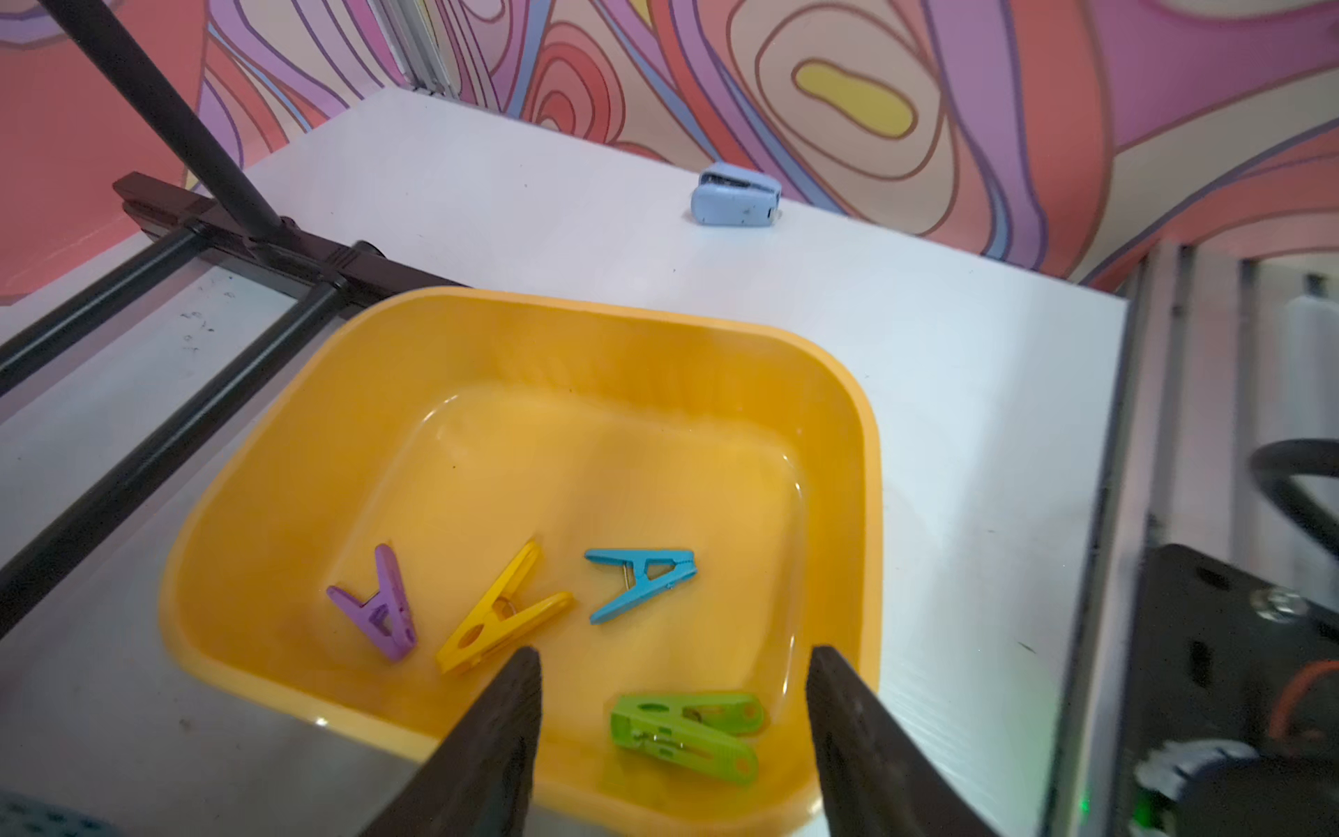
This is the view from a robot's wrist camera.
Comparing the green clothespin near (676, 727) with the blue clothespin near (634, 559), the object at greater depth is the blue clothespin.
